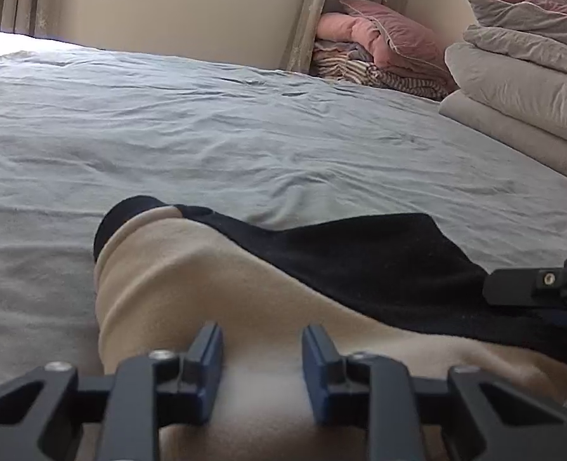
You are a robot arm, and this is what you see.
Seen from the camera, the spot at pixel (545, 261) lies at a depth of 42.8 cm.
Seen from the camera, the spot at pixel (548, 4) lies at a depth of 111.7 cm.
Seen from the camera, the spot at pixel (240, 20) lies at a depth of 229.3 cm.
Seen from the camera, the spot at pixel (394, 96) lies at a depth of 146.9 cm.
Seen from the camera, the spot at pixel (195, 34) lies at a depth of 224.7 cm.
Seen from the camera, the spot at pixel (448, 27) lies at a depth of 224.2 cm.
